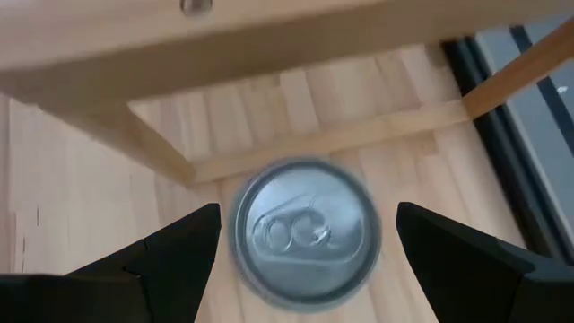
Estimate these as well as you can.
Q1. Depth estimate for the spot at (x=173, y=182), please.
A1. Its depth is about 0.230 m.

Q2. Is the spot at (x=287, y=224) nearer to the camera than the spot at (x=70, y=55), or the other way round?
A2. It looks like the spot at (x=70, y=55) is nearer.

Q3. What's the extra depth of the spot at (x=223, y=158) beyond the spot at (x=265, y=292)?
A3. The spot at (x=223, y=158) sits 0.126 m further back.

Q4. Estimate the distance that separates the spot at (x=265, y=292) and the spot at (x=223, y=158).
A4. Roughly 0.141 m.

Q5. In this picture, how far from the camera is the spot at (x=369, y=229)?
A5. It's 0.106 m away.

Q6. distance from the spot at (x=369, y=229) to the spot at (x=70, y=55)?
A6. Straight line: 0.105 m.

Q7. Give me the direct distance from the spot at (x=41, y=162) to the spot at (x=173, y=182).
A7. About 0.108 m.

